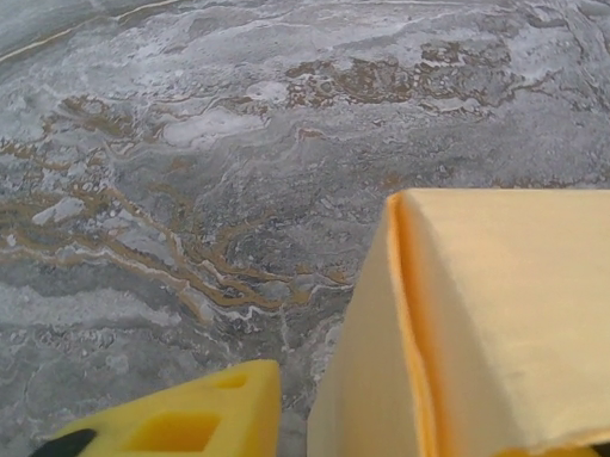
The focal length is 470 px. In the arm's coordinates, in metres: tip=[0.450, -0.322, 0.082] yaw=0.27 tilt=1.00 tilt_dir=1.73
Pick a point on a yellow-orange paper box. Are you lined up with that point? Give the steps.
Yellow-orange paper box: at (480, 357)
Going straight down, the gripper lands at: (310, 418)
Offset right in the picture ≈ 0.013 m
Offset up in the picture ≈ -0.003 m
Picture right, in the arm's axes = (cos(yaw), sin(yaw)) = (cos(0.27), sin(0.27)) = (0.964, 0.267)
Picture up, in the arm's axes = (-sin(yaw), cos(yaw)) = (-0.267, 0.964)
Move = offset right × picture right + offset up × picture up = 0.013 × (0.964, 0.267) + (-0.003) × (-0.267, 0.964) = (0.013, 0.001) m
New position = tip + move = (0.450, -0.322) + (0.013, 0.001) = (0.463, -0.321) m
Length of the move = √(0.013² + 0.001²) = 0.013 m
Lined up (within 0.02 m)? 0.013 < 0.02, so yes
